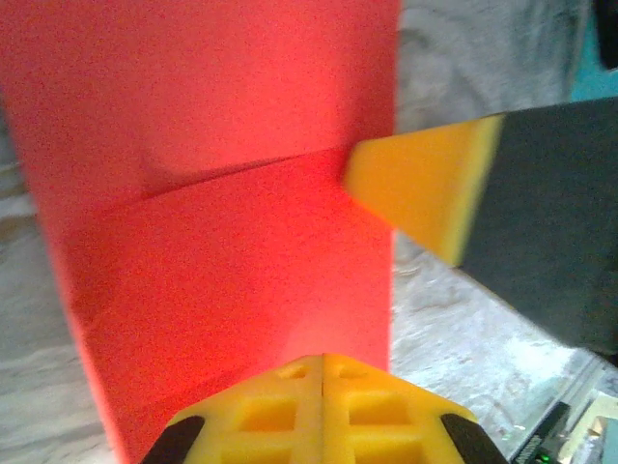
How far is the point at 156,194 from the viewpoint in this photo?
7.8 cm

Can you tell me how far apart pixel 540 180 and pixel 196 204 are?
75 millimetres

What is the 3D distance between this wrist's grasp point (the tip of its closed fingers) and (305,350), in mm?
26

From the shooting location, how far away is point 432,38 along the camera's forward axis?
0.122m

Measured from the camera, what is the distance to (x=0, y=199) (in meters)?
0.062

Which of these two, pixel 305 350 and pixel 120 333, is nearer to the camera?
pixel 120 333

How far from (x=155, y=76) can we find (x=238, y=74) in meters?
0.018

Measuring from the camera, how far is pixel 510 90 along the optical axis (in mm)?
165

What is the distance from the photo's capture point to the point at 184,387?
0.093 m

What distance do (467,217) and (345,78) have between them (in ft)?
0.163

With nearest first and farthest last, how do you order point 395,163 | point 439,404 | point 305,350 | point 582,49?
point 439,404 < point 395,163 < point 305,350 < point 582,49

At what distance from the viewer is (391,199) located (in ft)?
0.316

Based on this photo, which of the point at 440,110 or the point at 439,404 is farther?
the point at 440,110

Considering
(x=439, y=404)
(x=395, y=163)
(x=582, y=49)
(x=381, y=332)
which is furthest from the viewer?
(x=582, y=49)

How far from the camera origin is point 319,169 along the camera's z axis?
104 mm

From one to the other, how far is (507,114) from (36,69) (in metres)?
0.089

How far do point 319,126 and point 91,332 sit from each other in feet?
0.234

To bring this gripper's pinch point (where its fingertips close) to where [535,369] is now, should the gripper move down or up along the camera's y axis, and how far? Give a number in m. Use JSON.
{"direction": "down", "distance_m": 0.077}

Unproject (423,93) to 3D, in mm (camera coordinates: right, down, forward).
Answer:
(37, -47, 126)

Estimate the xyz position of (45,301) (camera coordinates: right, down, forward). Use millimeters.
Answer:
(-50, 13, 69)

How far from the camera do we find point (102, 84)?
6.7 centimetres

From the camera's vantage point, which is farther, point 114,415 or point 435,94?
point 435,94

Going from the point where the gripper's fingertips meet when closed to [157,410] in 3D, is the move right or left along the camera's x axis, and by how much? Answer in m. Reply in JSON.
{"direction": "left", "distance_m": 0.039}

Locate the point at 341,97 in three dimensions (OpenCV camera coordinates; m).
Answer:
(0.008, -0.037, 0.103)

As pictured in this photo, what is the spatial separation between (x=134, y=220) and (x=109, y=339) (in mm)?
26

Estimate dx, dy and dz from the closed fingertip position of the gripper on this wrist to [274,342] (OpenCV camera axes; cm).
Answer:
(-1.3, -0.3, 1.6)

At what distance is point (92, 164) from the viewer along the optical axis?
0.069m
